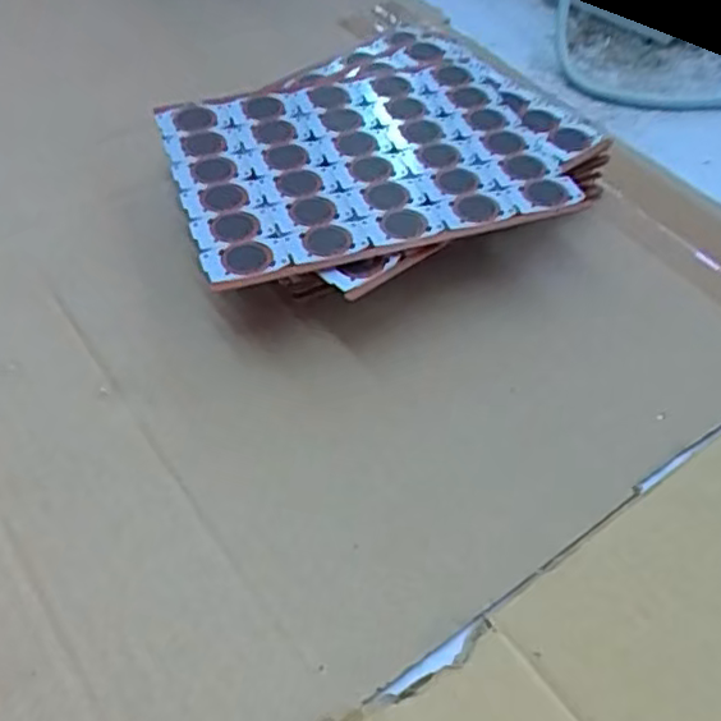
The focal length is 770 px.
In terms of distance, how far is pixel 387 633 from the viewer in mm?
221

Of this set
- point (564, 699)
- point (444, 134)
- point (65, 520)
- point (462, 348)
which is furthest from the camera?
point (444, 134)

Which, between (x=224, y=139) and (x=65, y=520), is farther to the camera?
(x=224, y=139)

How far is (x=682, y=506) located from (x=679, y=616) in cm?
3.9

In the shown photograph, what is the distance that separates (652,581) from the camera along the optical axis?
0.771 feet

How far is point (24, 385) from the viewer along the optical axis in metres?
0.27

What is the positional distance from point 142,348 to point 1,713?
12.7cm

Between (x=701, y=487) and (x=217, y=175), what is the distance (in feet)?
0.69

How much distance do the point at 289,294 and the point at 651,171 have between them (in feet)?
0.62

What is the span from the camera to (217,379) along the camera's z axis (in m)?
0.28

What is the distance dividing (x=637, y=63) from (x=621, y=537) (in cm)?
32.4

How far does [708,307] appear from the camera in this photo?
1.019ft

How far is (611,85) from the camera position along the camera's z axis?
434 millimetres

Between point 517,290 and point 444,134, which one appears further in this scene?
point 444,134

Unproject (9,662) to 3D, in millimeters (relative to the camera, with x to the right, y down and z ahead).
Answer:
(-97, 83, 212)

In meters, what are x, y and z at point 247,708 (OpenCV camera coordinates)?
(-0.030, 0.093, 0.206)

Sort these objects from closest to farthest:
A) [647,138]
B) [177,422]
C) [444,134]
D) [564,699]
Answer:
[564,699] → [177,422] → [444,134] → [647,138]

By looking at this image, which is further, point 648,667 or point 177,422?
point 177,422

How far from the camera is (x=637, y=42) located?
1.563 ft

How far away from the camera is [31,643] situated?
0.21 metres

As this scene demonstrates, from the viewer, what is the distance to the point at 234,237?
0.28 m

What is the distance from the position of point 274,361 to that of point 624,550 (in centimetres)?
13.6

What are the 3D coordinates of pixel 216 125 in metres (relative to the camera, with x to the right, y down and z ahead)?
(-0.059, -0.096, 0.313)
